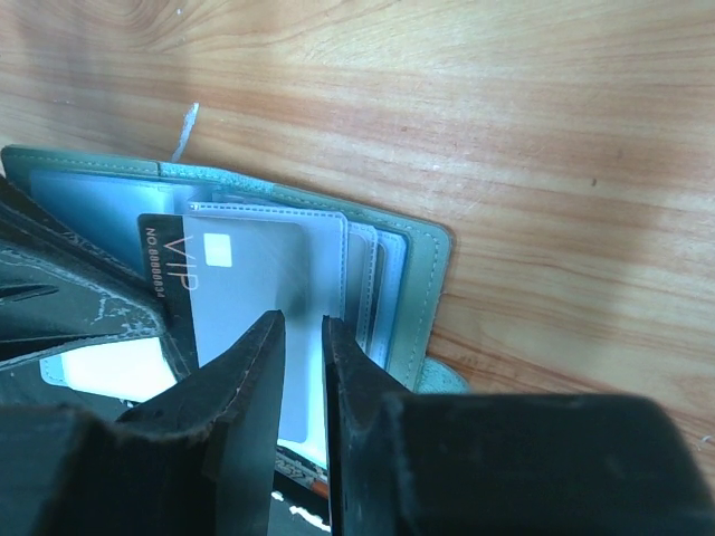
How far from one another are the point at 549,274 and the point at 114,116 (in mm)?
173

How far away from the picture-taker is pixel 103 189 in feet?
0.517

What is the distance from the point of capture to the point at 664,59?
101mm

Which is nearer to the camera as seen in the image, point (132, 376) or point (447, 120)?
point (447, 120)

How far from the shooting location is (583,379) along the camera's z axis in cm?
12.8

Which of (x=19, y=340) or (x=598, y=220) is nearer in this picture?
(x=598, y=220)

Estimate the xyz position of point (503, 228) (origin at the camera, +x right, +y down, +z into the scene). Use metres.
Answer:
(0.037, -0.010, 0.126)

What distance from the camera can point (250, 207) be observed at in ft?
0.466

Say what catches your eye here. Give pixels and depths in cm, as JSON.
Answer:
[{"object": "card holder", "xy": [427, 262], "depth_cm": 13.7}, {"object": "dark credit card", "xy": [168, 271], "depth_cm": 15.2}]

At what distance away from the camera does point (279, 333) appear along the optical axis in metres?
0.137

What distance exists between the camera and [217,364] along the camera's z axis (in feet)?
0.323

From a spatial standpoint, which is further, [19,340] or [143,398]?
[143,398]

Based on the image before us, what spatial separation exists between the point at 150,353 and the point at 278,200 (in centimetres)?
8.3

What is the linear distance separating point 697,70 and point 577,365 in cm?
7.1

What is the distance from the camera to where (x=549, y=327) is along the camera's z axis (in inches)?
5.05

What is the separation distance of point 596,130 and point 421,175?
42 mm

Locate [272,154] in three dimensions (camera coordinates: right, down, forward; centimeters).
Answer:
(-2.8, -3.7, 15.5)

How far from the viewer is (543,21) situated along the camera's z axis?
10.9 cm
